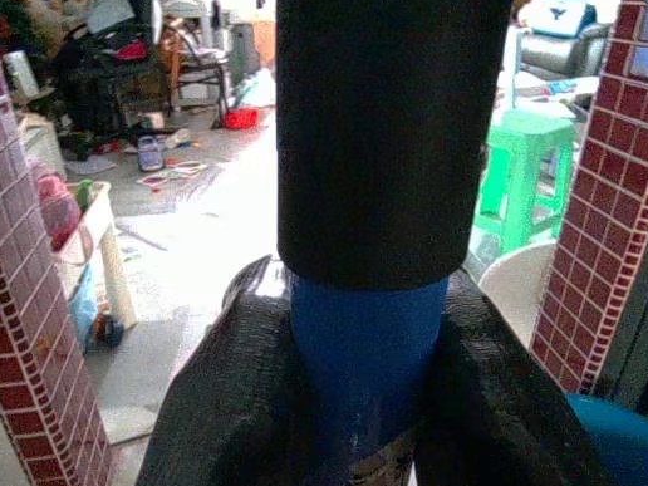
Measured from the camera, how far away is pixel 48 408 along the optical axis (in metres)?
0.698

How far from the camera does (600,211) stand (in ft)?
2.712

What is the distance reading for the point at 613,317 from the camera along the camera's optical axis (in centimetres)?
82.1

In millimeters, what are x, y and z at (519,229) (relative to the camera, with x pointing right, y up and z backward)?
(569, 40, -1515)

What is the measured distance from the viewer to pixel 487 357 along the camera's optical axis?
0.214 feet

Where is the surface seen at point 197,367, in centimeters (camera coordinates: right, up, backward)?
(-1.6, -1.6, -6.3)

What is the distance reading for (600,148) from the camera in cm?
81.2

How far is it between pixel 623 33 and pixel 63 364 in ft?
3.145

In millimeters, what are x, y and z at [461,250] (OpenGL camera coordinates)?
(17, -1, -62)

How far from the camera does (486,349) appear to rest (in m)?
0.066

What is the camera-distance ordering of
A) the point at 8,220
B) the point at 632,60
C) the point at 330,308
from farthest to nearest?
1. the point at 632,60
2. the point at 8,220
3. the point at 330,308

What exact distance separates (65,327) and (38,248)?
15.3 centimetres

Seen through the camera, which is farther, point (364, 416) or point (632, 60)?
point (632, 60)

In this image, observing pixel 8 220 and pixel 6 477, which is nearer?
pixel 8 220

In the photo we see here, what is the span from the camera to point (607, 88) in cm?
78.9

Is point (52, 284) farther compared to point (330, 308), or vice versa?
point (52, 284)

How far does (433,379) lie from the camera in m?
0.068

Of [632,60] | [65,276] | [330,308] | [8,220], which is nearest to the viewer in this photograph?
[330,308]

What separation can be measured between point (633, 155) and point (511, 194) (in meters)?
0.769

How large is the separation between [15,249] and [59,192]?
1.075 ft

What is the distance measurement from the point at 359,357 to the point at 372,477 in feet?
0.081

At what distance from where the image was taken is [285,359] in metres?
0.064
